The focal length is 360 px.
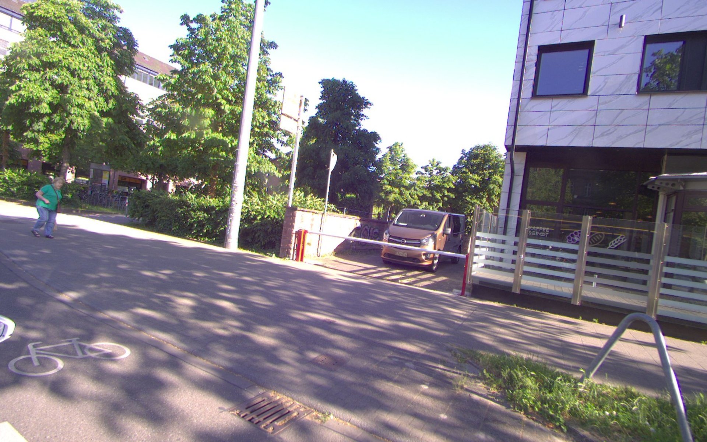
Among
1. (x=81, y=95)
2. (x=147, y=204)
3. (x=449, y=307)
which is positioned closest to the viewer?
(x=449, y=307)

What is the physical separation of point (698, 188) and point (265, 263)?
38.5 feet

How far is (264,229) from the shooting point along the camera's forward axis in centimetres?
1234

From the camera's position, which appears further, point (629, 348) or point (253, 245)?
point (253, 245)

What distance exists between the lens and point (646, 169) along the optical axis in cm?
1110

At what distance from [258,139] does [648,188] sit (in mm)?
13858

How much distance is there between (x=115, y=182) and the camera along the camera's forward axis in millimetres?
55957

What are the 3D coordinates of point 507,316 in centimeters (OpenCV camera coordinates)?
(295, 160, 705)

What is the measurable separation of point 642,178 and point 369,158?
1477 cm

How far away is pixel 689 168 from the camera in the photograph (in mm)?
10509

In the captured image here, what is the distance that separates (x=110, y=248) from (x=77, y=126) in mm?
13465

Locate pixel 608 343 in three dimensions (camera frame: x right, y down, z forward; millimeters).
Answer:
(4145, 1772, 5949)

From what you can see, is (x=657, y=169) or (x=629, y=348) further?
(x=657, y=169)

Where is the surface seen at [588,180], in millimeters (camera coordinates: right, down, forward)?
(8101, -1692, 12612)

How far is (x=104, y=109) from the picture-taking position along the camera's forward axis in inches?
800

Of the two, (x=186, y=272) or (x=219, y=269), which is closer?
(x=186, y=272)

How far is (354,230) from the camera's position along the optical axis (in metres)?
14.1

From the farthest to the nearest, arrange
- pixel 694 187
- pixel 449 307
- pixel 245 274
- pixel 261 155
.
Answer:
1. pixel 261 155
2. pixel 694 187
3. pixel 245 274
4. pixel 449 307

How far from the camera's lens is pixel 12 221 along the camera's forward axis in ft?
41.4

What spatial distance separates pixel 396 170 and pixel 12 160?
103ft

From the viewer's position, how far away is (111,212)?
65.7ft

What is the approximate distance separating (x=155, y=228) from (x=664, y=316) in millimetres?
16068

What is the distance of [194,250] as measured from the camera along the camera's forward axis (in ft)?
35.6
